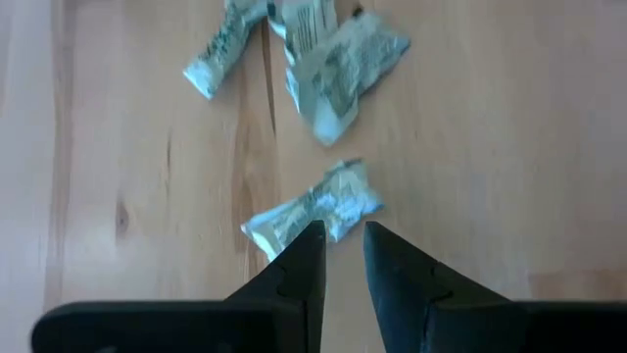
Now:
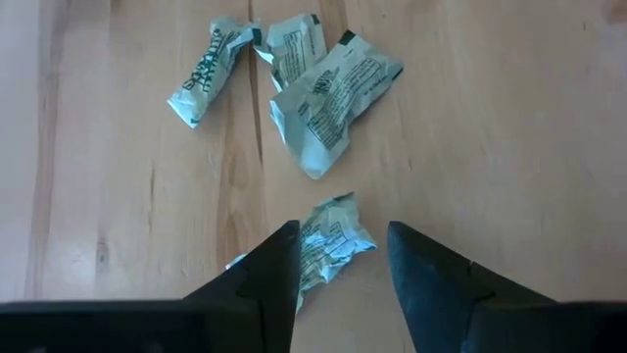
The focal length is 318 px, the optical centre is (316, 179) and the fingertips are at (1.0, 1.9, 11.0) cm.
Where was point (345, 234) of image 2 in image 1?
[354, 196]
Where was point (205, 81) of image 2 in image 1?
[221, 54]
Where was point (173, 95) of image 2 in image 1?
[189, 67]
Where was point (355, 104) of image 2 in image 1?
[364, 77]
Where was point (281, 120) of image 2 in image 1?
[296, 90]
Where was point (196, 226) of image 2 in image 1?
[212, 192]
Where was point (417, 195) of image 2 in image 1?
[422, 160]
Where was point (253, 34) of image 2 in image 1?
[267, 9]
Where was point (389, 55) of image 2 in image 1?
[397, 30]
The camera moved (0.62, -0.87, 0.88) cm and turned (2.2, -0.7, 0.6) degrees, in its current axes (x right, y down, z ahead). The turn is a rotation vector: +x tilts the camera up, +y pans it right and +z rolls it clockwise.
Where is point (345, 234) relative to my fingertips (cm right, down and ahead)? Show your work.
Match in image 1: (354, 196)
Lens distortion: small
Corrected for the turn = (354, 196) rotated by (-2.2, 0.7, -0.6) degrees = (358, 208)
Shift in y = 208 - 234 = -26 px
Pixels from centre = 208 - 179 = 29 px
Depth = (focal length · move down - pixels from centre · move ahead) / shift = (318 · (-0.87) - 29 · 0.88) / (-26) = (-276.66 - 25.52) / (-26) = -302.18 / (-26) = 11.6 cm
Right of the camera = (x - centre x) · depth / focal length = (345 - 316) · 11.6 / 318 = 1.1 cm
Down from the camera = (y - centre y) · depth / focal length = (234 - 179) · 11.6 / 318 = 2.0 cm
From the fingertips = (right, down, depth) - fingertips = (1.1, 2.0, 11.6) - (1.0, 1.9, 11.0) = (0.1, 0.1, 0.6) cm
Between the fingers? maybe
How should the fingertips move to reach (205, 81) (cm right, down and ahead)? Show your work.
Match in image 1: (221, 54)
Lens distortion: small
Corrected for the turn = (221, 54) rotated by (-2.2, 0.7, -0.6) degrees = (225, 69)
Shift in x = 225 - 205 = 20 px
Pixels from centre = 225 - 316 = -91 px
Depth = (focal length · move right - pixels from centre · move ahead) / shift = (318 · 0.62 - (-91) · 0.88) / 20 = (197.16 - (-80.08)) / 20 = 277.24 / 20 = 13.9 cm
Right of the camera = (x - centre x) · depth / focal length = (205 - 316) · 13.9 / 318 = -4.9 cm
Down from the camera = (y - centre y) · depth / focal length = (81 - 179) · 13.9 / 318 = -4.3 cm
From the fingertips = (right, down, depth) - fingertips = (-4.9, -4.3, 13.9) - (1.0, 1.9, 11.0) = (-5.9, -6.2, 2.9) cm
Between the fingers? no
